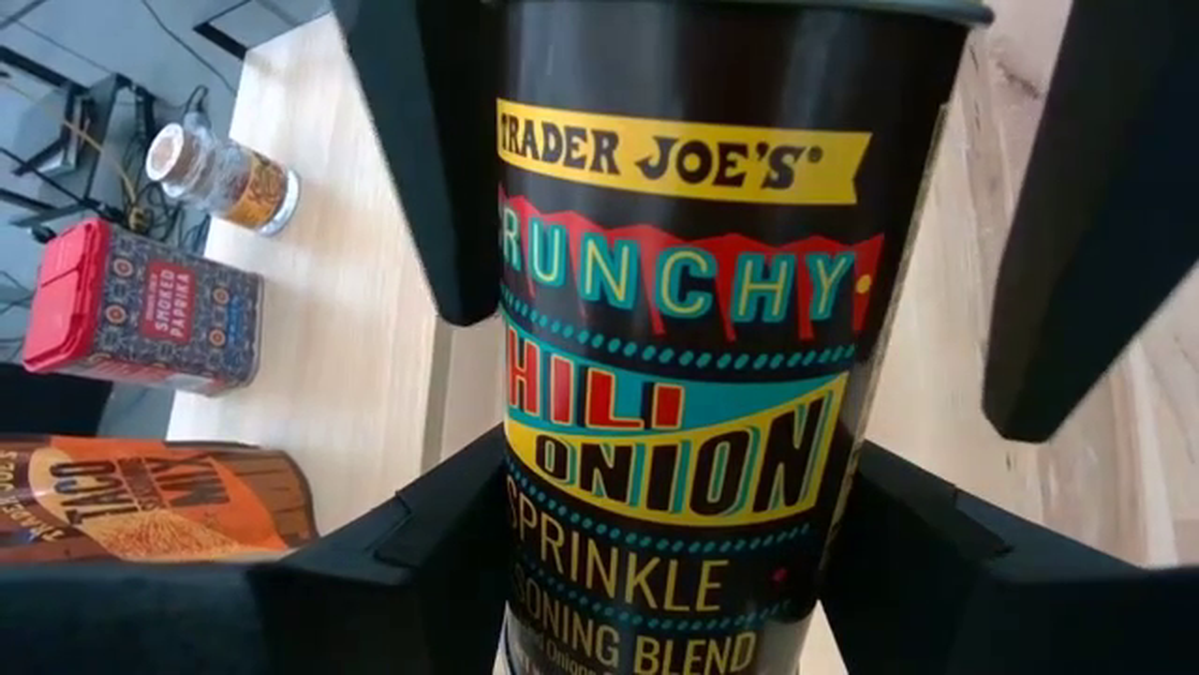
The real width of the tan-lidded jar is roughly 38 mm.
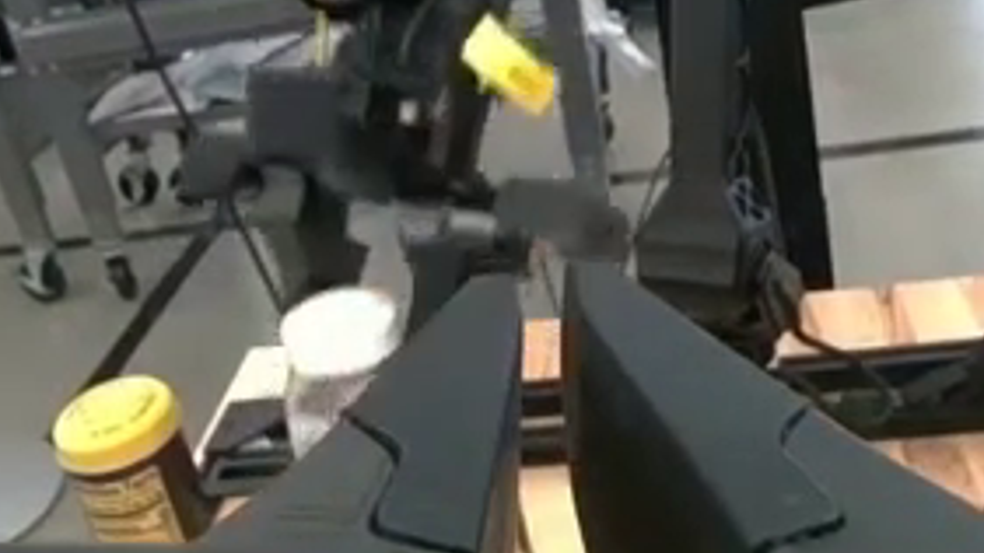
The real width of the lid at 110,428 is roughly 49 mm.
